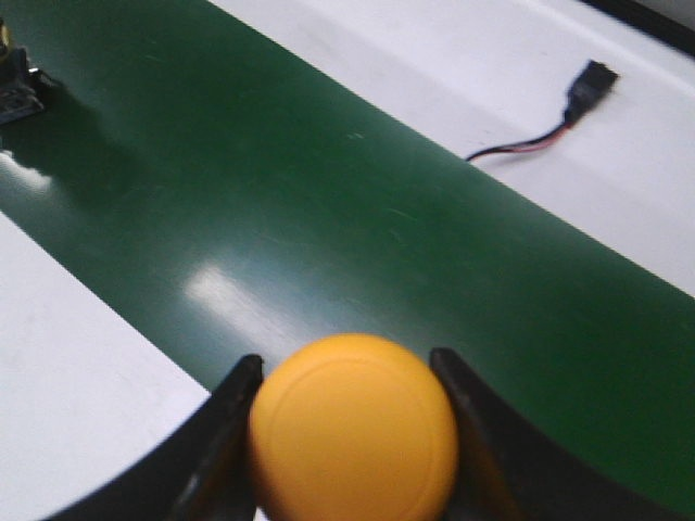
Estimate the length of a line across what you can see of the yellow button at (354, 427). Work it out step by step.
Actual size ≈ 3.5 cm
Edges: (250, 427), (455, 427)
Size in pixels = 455 − 250 = 205 px
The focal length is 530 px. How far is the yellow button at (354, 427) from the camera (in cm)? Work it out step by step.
Distance from the camera = focal length × actual size / size in pixels = 530 × 3.5 / 205 = 9.0 cm
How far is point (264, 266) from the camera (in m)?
0.233
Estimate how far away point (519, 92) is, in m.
0.332
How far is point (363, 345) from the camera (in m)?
0.098
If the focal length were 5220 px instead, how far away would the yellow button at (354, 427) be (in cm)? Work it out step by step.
Distance from the camera = focal length × actual size / size in pixels = 5220 × 3.5 / 205 = 89.1 cm
